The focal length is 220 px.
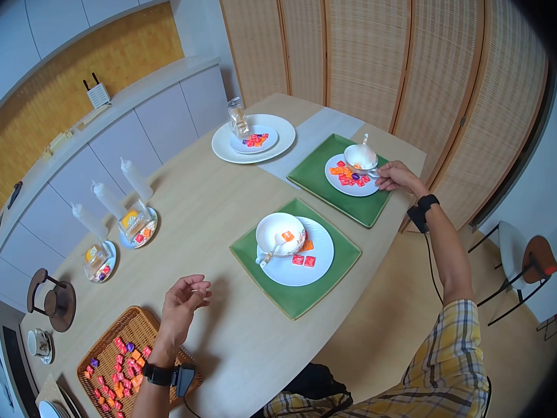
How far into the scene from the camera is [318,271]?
45.5 centimetres

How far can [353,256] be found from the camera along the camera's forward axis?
1.536 ft

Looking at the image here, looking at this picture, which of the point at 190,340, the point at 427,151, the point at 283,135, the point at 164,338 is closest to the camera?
the point at 164,338

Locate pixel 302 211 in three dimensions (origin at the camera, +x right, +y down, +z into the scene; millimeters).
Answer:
(62, 7, 552)

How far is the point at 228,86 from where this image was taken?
205.0 cm

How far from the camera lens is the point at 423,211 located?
1.359 ft

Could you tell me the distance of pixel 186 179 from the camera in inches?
26.42

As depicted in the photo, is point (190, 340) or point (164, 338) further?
point (190, 340)

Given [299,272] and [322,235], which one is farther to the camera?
[322,235]

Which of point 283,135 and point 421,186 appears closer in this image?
point 421,186

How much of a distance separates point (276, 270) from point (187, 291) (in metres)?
0.20

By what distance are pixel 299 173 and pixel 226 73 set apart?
1915 mm

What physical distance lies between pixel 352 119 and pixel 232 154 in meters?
0.52

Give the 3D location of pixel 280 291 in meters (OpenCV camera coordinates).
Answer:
(0.007, 0.174, 0.434)

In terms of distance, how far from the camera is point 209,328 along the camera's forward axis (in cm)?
40.6

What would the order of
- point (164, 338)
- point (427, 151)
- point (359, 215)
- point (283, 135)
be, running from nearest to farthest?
point (164, 338) → point (359, 215) → point (283, 135) → point (427, 151)

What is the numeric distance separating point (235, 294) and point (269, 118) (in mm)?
682

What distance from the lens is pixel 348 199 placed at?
0.58 meters

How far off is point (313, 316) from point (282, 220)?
8.76 inches

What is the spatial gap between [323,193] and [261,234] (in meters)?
0.23

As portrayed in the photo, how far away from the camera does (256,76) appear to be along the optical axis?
65.79 inches

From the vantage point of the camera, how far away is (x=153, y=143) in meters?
1.56

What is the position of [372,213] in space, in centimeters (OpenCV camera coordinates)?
(25.5, 1.2, 54.5)
